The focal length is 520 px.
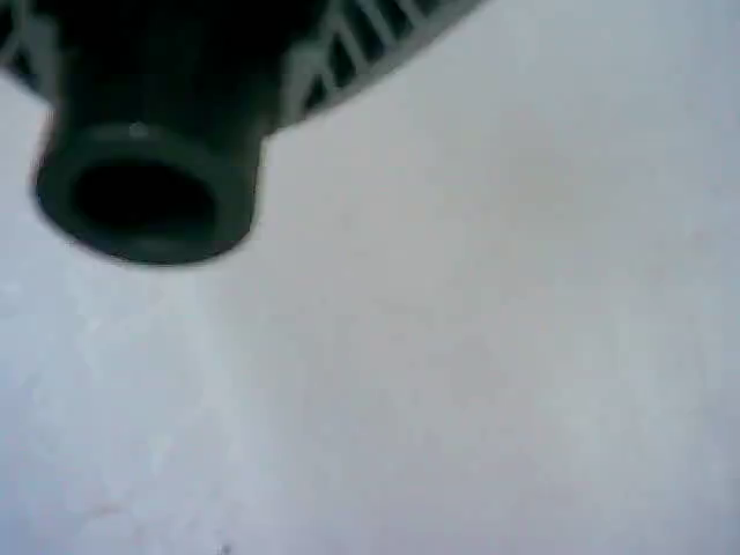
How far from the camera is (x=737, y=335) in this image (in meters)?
0.184

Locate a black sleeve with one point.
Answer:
(145,186)

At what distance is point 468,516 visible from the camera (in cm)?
21.6

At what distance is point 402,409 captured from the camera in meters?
0.221

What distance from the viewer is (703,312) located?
186 millimetres

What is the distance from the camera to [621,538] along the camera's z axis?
200mm
